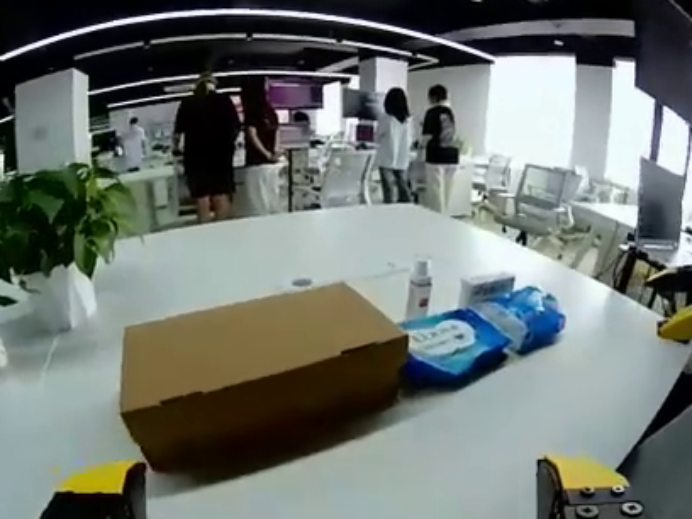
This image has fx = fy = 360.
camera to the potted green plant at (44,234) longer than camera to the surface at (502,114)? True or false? False.
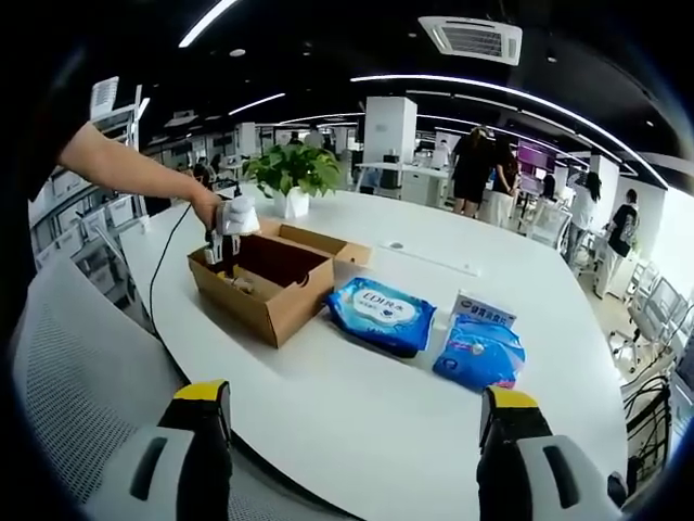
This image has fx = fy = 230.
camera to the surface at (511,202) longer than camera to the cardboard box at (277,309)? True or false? True.
